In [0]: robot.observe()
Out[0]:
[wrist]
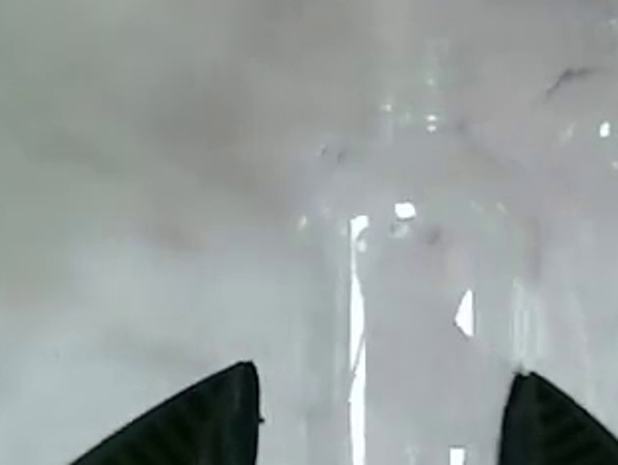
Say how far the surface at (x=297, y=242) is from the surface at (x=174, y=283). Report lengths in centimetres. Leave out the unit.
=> 2.2
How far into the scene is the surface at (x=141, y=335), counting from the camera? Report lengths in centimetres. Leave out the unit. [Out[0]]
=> 15.3
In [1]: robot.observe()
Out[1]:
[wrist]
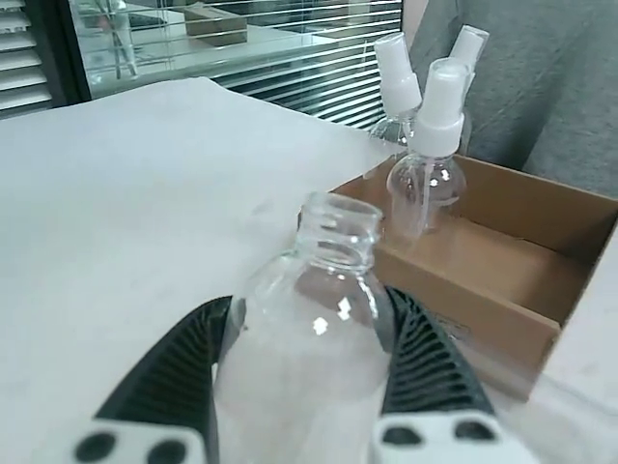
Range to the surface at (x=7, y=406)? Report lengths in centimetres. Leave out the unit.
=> 20.8
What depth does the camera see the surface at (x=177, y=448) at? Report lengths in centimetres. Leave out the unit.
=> 7.0
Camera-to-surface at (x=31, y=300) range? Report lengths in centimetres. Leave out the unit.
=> 27.0
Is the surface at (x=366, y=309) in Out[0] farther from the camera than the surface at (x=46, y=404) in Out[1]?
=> Nope
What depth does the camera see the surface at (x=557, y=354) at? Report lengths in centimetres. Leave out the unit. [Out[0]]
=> 16.8
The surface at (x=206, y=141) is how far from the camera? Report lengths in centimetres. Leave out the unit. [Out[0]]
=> 14.5
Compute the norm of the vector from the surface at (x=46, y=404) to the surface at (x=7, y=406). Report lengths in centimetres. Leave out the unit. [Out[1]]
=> 1.9
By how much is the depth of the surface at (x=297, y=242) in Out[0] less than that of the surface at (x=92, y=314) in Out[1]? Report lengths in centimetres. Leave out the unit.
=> 10.7
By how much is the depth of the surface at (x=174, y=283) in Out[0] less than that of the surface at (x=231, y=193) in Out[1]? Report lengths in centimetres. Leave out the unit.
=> 24.1
